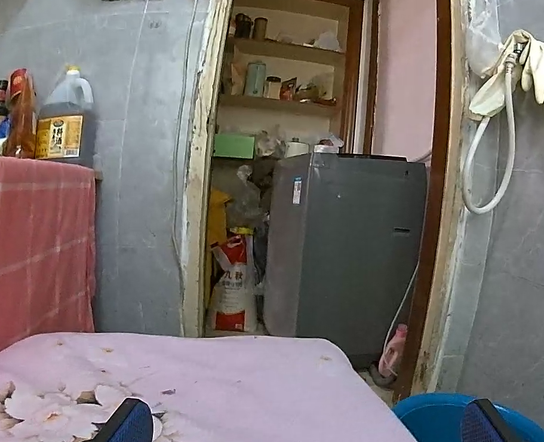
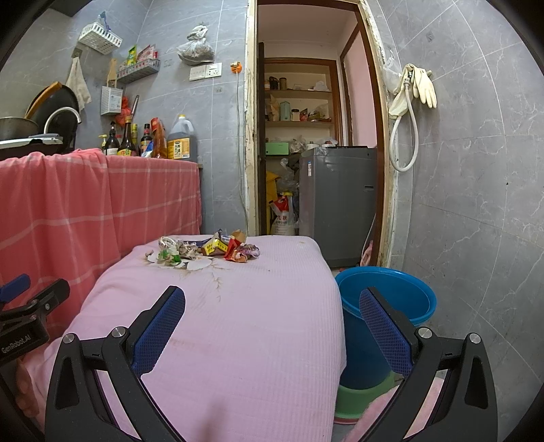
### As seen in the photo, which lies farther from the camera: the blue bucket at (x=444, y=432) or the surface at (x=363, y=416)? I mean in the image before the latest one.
The blue bucket at (x=444, y=432).

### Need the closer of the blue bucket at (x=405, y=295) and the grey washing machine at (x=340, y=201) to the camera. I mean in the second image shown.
The blue bucket.

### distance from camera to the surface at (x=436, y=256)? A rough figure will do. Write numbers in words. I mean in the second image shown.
Seventy centimetres.

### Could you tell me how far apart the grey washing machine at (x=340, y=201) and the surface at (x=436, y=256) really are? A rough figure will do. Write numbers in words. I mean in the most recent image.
Seventy-four centimetres.

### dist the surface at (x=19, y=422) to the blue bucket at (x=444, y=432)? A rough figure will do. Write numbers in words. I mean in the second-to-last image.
Fifty-nine centimetres.

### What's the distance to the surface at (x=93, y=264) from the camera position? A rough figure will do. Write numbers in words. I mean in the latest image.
Thirty-one centimetres.

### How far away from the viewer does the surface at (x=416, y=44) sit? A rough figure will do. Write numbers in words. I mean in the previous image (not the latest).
One hundred fifty-one centimetres.

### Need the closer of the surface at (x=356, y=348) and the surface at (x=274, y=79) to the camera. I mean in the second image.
The surface at (x=356, y=348).

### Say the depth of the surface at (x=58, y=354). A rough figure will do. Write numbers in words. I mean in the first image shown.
Thirty-five centimetres.

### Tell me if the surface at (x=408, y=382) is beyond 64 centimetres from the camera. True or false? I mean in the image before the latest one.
True.

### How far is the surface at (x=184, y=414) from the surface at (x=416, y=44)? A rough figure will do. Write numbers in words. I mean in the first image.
One hundred seventy-six centimetres.

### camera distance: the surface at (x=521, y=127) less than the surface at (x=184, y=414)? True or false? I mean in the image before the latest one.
False.

